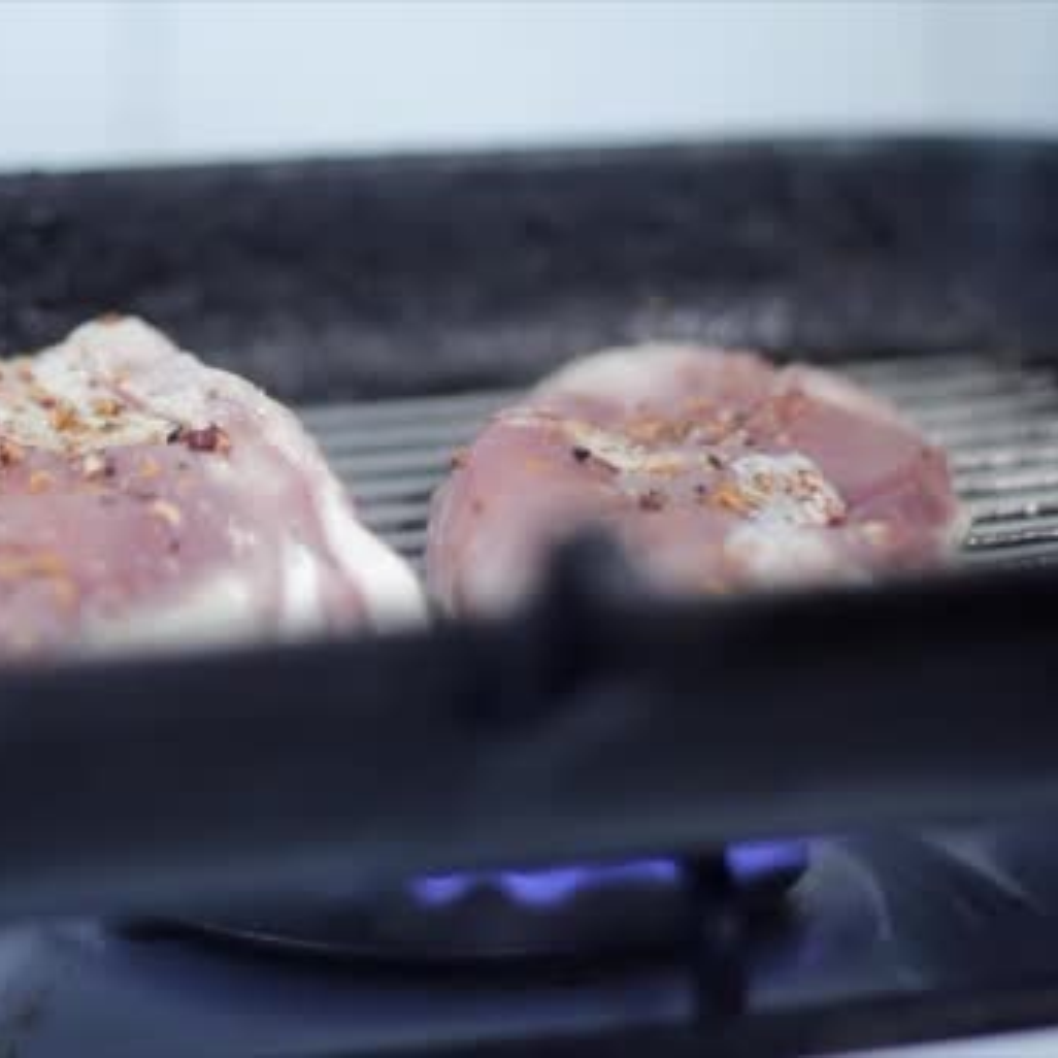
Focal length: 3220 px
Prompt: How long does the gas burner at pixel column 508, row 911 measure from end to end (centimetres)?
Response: Around 8.9 centimetres.

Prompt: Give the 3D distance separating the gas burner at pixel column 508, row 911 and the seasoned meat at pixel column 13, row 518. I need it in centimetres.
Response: Around 9.1 centimetres.

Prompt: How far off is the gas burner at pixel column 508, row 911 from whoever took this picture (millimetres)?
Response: Around 458 millimetres.

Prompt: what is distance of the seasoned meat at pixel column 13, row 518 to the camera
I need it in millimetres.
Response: Around 440 millimetres.

